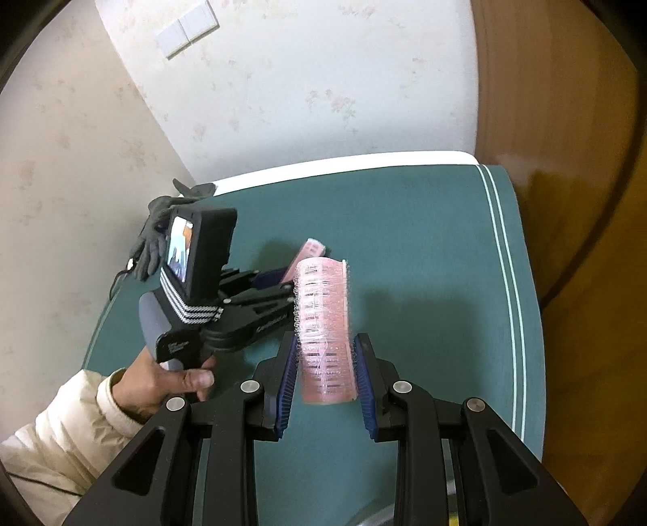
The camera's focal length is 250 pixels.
farther from viewpoint point column 454, row 170 vs point column 174, row 124: point column 174, row 124
farther from viewpoint point column 517, row 331 vs point column 366, row 390: point column 517, row 331
farther from viewpoint point column 457, row 109 vs point column 410, row 171: point column 457, row 109
range to point column 506, row 212 (mm): 256
